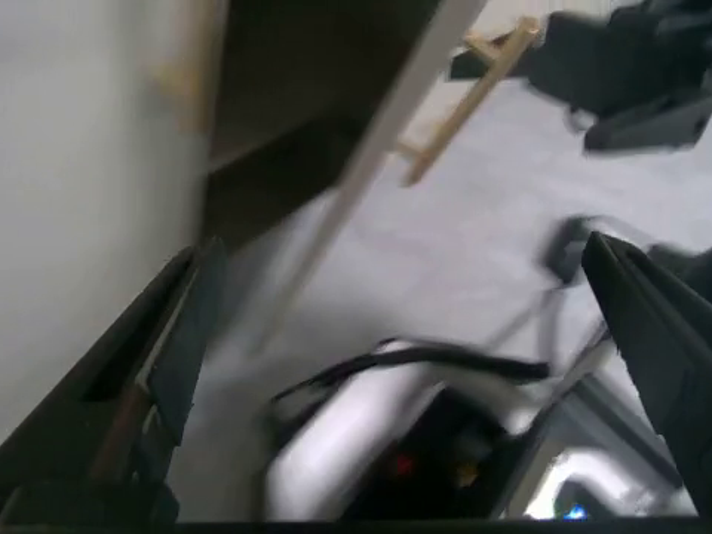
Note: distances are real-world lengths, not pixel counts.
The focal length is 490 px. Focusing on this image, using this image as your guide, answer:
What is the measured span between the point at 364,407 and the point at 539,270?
75.6cm

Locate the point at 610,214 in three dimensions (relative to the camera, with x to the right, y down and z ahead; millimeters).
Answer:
(765, -158, 1427)

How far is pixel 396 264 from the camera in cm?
104.3

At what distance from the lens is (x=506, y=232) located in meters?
1.202

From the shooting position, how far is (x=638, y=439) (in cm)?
48.8

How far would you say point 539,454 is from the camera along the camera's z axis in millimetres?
475

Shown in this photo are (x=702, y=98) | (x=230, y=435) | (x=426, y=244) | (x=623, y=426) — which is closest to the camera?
(x=702, y=98)

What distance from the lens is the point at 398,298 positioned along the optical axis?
3.319 feet

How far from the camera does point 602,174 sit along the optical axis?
1.484m

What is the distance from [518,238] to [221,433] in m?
0.834

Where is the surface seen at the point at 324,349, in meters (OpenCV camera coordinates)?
(-0.057, 0.153, 0.903)

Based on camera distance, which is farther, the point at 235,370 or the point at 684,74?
the point at 235,370

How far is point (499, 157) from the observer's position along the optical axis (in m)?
1.287

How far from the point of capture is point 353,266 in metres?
1.002

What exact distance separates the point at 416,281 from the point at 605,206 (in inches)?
30.02

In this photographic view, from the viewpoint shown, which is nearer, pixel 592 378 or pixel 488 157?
pixel 592 378

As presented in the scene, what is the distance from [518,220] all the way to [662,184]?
761 millimetres

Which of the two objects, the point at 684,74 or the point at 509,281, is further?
the point at 509,281

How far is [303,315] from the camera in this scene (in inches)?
36.12

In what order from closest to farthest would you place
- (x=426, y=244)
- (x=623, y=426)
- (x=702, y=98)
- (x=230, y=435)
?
(x=702, y=98)
(x=623, y=426)
(x=230, y=435)
(x=426, y=244)

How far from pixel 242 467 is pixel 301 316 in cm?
27.9

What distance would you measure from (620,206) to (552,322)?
0.552 m

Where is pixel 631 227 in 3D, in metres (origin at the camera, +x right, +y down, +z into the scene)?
(0.842, -0.120, 1.450)
